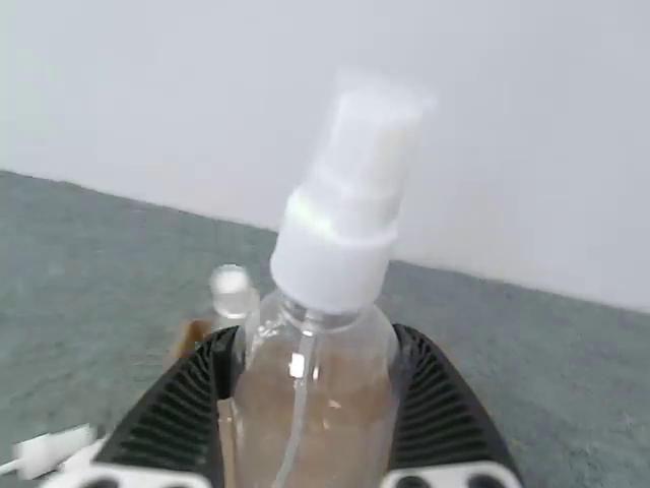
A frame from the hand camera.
Which is closer to the camera if you compare the spot at pixel x=149, y=285 and the spot at pixel x=278, y=346?
The spot at pixel x=278, y=346
How far is the spot at pixel x=170, y=158 from where the picture was taken?
Around 44.3 cm
Which is at a greater distance from the camera, the spot at pixel x=597, y=319 or the spot at pixel x=469, y=424?
The spot at pixel x=597, y=319
From the camera, how far is the spot at pixel x=207, y=135?
Around 42.1 cm
Range to the spot at pixel x=163, y=465?
Around 7.3 cm
